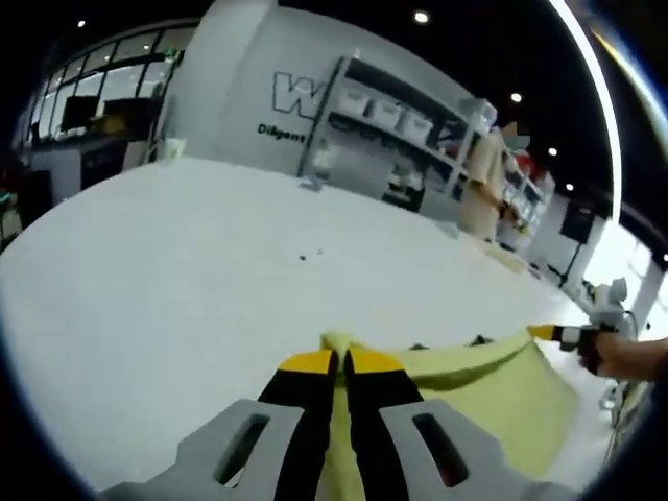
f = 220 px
(1) So how far away from us is the surface at (496,310) in this picture?
Solution: Looks like 34.7 centimeters.
(2) Depth-wise, how much farther is the surface at (397,164) than the surface at (283,65)?
Solution: By about 86.9 centimeters.
(3) Does the surface at (492,367) lie farther from the camera than the surface at (286,112)? (yes/no)
Solution: No
(4) Of the surface at (292,352) and the surface at (303,207), which one is farther from the camera?
Solution: The surface at (303,207) lies farther out.
(5) how far is it the surface at (303,207) to the surface at (283,65)
Solution: Looks like 232.3 centimeters.
